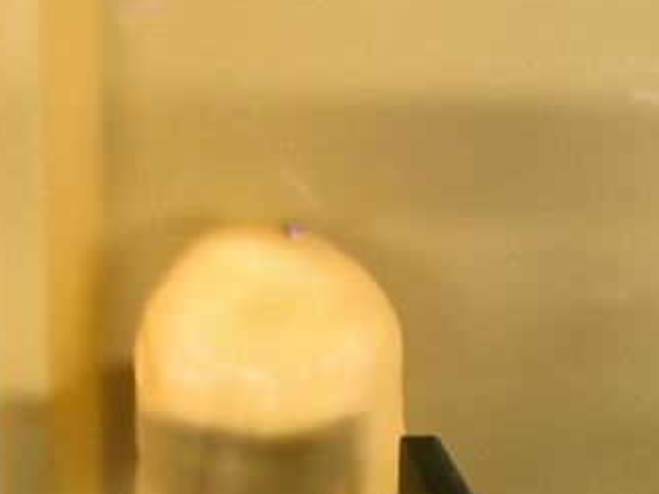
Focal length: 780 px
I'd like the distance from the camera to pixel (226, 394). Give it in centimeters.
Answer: ~17.1 centimeters
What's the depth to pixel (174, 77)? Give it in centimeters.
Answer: ~18.8 centimeters
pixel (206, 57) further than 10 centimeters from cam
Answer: yep
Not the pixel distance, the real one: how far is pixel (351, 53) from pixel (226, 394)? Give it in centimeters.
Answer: ~8.9 centimeters
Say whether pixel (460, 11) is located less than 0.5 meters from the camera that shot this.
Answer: yep
